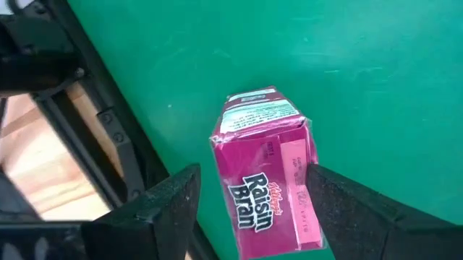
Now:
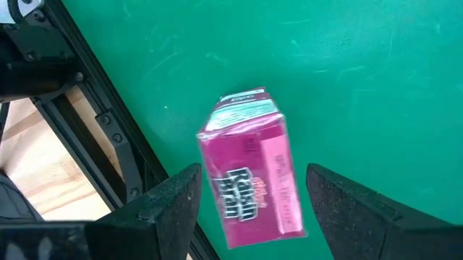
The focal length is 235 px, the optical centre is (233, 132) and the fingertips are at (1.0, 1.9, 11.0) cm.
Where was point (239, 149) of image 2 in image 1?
[255, 154]
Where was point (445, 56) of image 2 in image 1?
out of view
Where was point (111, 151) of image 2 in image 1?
[112, 150]
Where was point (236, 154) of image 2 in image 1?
[252, 159]
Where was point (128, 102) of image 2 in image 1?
[130, 100]
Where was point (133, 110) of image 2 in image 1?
[135, 109]
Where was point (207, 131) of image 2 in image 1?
[221, 134]
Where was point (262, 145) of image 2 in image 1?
[281, 149]
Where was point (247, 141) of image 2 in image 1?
[265, 144]
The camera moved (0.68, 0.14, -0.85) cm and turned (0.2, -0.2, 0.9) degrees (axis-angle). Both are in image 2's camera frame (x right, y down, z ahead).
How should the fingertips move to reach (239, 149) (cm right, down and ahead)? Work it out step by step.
Match in image 1: (255, 154)
Lens distortion: small
Without the rotation = (255, 154) rotated by (-0.2, 0.2, -0.9) degrees = (256, 154)
Disparity in x = 256 - 239 = 17 px
Pixels from centre = 256 - 233 = 23 px
Depth = (focal length · move right - pixels from centre · move ahead) / disparity = (235 · 0.68 - 23 · (-0.85)) / 17 = (159.8 - (-19.55)) / 17 = 179.35 / 17 = 10.5 cm
Right of the camera = (x - centre x) · depth / focal length = (239 - 233) · 10.5 / 235 = 0.3 cm
Down from the camera = (y - centre y) · depth / focal length = (149 - 132) · 10.5 / 235 = 0.8 cm
From the fingertips = (right, down, depth) - fingertips = (0.3, 0.8, 10.5) - (1.0, 1.9, 11.0) = (-0.7, -1.1, -0.5) cm
If I closed now, would that point be between the fingertips? maybe
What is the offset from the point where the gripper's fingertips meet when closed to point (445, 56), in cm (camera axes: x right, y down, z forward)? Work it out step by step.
Match in image 1: out of view, so can't triangulate
Depth ≈ 19.9 cm
Right of the camera ≈ 18.2 cm
Down from the camera ≈ -6.5 cm
From the fingertips = (right, down, depth) - fingertips = (18.2, -6.5, 19.9) - (1.0, 1.9, 11.0) = (17.2, -8.4, 8.9) cm
If I closed now, would that point be between the fingertips? no
